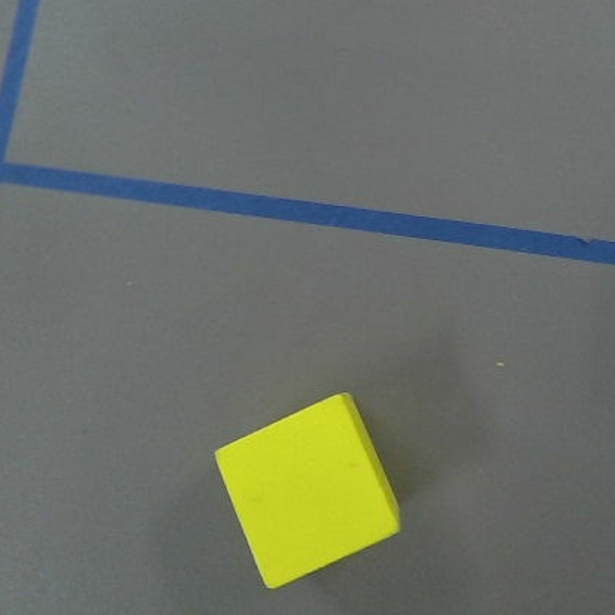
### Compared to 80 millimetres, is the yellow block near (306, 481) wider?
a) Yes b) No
b

